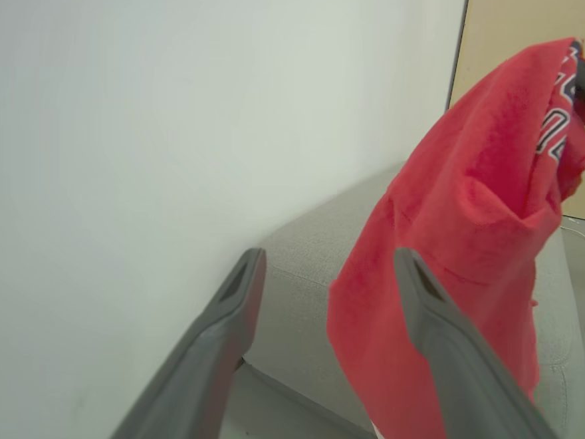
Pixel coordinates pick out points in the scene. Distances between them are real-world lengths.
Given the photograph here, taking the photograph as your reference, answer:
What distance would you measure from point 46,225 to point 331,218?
43.6 centimetres

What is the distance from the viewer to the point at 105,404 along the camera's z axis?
51.6 cm

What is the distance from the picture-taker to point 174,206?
1.686 ft

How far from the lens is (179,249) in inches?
21.46

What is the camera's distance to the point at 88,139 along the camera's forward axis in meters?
0.40

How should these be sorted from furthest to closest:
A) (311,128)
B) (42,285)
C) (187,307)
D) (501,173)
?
1. (311,128)
2. (187,307)
3. (42,285)
4. (501,173)

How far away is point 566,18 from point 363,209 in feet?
4.73

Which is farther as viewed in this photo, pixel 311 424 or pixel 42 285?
pixel 311 424

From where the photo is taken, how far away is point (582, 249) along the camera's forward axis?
1240 millimetres

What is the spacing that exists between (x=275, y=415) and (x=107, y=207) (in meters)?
0.50

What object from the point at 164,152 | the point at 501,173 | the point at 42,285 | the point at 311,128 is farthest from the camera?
the point at 311,128

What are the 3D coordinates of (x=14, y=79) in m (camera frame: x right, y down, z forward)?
(-0.266, -0.134, 0.329)

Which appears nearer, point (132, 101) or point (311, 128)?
point (132, 101)

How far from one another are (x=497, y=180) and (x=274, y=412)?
0.68m

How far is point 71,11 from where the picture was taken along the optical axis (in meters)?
0.34

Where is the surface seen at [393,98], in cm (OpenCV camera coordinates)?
(34.3, -41.3, 105.1)

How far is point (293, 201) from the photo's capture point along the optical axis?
29.76 inches

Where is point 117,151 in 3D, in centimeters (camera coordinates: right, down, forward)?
(-21.5, -8.5, 42.6)

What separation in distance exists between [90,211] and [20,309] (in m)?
0.13

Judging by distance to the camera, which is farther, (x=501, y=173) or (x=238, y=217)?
(x=238, y=217)

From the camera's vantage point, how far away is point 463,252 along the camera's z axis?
0.13m

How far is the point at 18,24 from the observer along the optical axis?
318 mm

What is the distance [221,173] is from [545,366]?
1.757 feet
